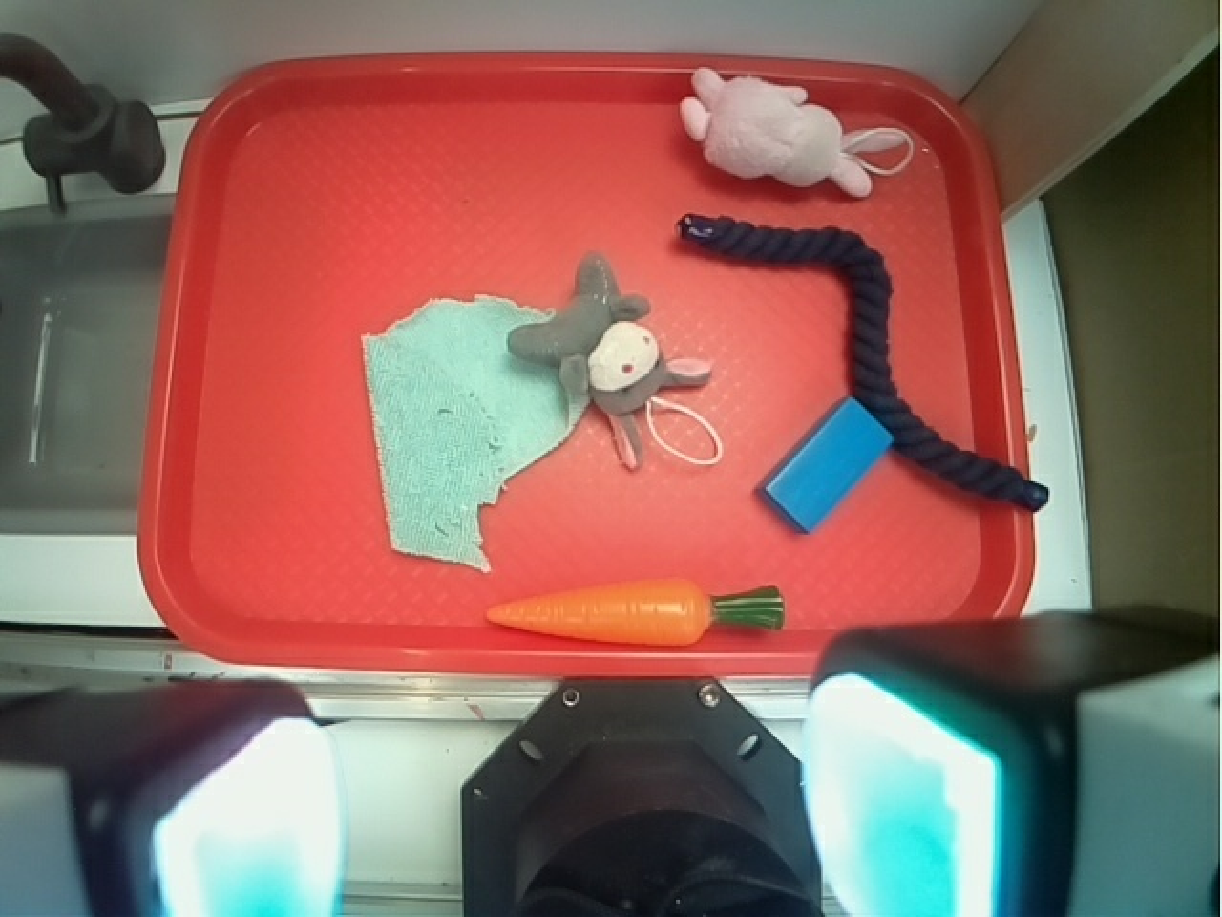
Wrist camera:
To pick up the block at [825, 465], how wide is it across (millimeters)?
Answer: 31 millimeters
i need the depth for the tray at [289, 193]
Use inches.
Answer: 12 inches
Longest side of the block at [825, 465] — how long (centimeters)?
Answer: 6 centimeters
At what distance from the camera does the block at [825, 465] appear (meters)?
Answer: 0.28 meters
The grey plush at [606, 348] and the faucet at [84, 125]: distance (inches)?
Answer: 11 inches
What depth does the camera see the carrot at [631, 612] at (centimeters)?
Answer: 27 centimeters
